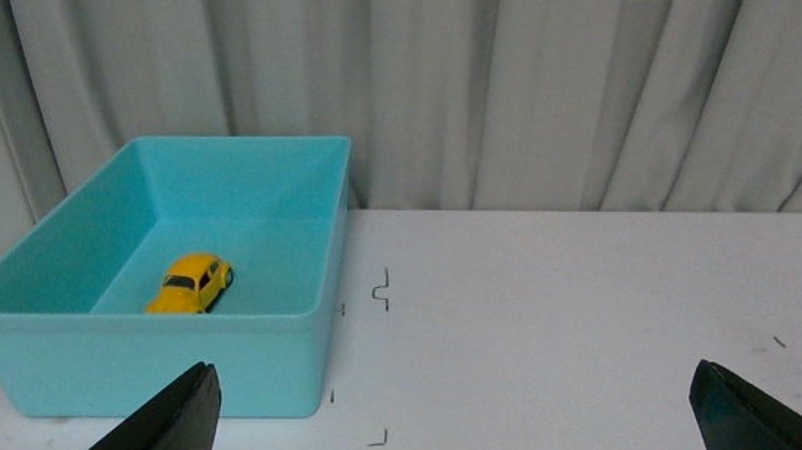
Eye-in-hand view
> so is the yellow beetle toy located at (190, 283) left of the tool tip or what
[A] Yes [B] No
[A]
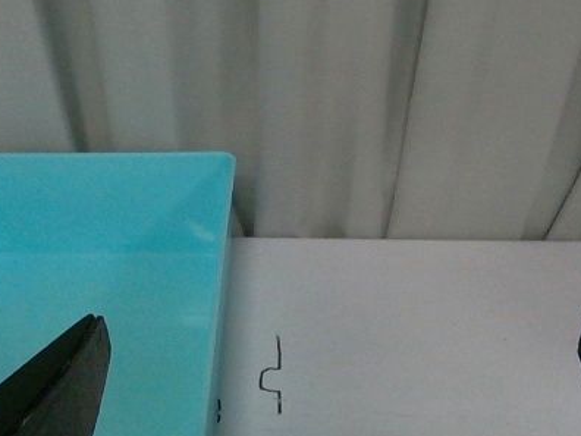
> so is the teal open box located at (93, 159) left of the tool tip or what
[A] No [B] Yes
[B]
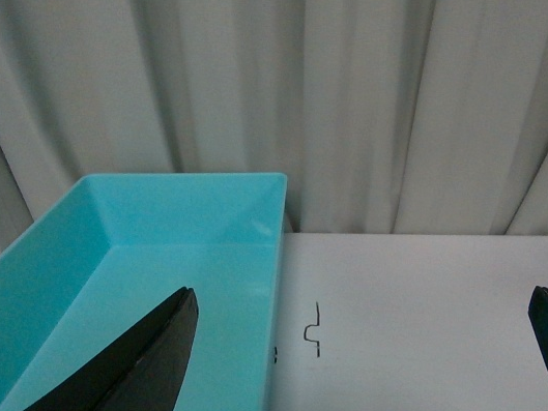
> so is the turquoise bin located at (123, 291) left of the tool tip or what
[A] Yes [B] No
[A]
